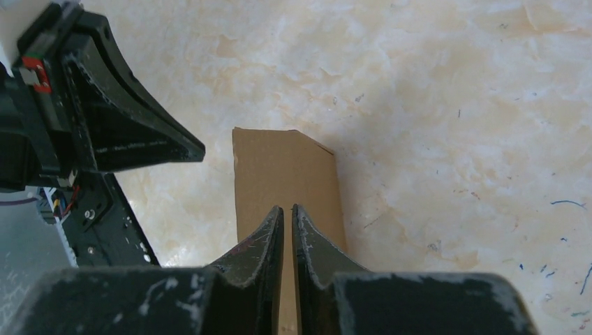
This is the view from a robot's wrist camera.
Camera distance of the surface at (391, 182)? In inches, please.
11.0
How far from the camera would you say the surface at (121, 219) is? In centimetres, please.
41.2
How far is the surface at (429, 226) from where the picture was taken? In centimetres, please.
26.2
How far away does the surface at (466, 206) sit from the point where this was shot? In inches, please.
10.0
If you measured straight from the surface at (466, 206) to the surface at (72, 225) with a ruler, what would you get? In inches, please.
20.3
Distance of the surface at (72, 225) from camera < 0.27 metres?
no
